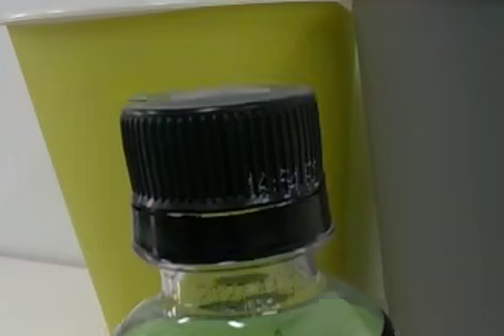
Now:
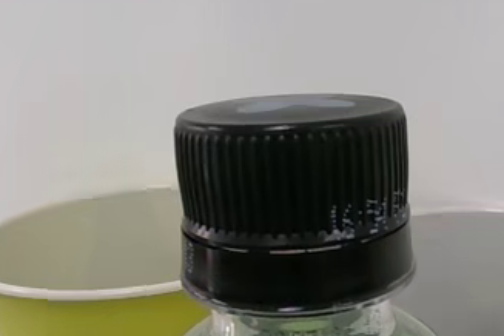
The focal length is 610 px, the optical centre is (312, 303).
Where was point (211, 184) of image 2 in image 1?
on the gripper
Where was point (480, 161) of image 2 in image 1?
out of view
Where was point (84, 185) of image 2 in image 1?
hidden
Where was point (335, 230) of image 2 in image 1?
moved
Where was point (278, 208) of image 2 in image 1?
moved
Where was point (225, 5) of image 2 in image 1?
out of view
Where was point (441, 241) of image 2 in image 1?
out of view
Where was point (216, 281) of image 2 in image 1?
on the gripper
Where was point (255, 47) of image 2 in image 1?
out of view
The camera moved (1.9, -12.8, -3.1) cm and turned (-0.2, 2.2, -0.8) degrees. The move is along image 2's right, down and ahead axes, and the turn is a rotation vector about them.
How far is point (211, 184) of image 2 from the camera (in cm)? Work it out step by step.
Same point in image 1: it moves with the camera, so can't triangulate
Depth ≈ 8.4 cm
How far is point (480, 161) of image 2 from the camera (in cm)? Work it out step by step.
Same point in image 1: out of view, so can't triangulate
Depth ≈ 37.6 cm
